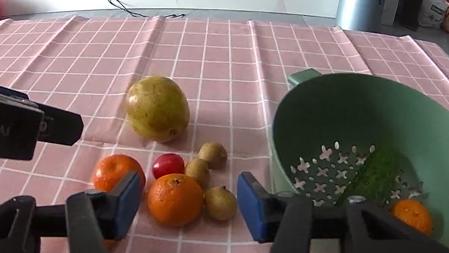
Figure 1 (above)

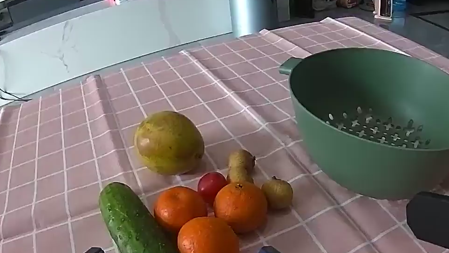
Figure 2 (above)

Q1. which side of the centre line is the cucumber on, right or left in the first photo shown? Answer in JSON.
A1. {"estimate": "right"}

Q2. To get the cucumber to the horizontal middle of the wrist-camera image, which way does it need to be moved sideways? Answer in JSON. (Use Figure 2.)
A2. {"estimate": "right"}

